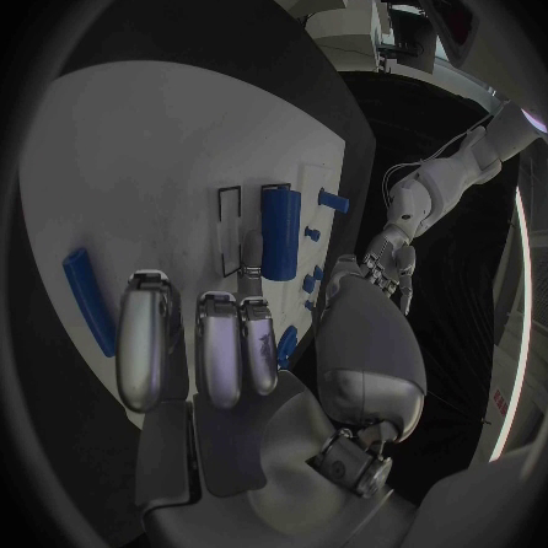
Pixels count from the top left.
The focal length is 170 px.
Please report the distance between the lens and the point at (304, 328). (in millimetres) Roughly is fine. Answer in JSON.
Answer:
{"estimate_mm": 407}
Checking: how far is the point at (182, 214) from the point at (208, 281)? (in millimetres) Roughly is fine. Answer in JSON.
Answer:
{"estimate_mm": 51}
Less than 300 mm between the lens and the block near (280, 232)? Answer in JSON.
Answer:
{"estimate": true}
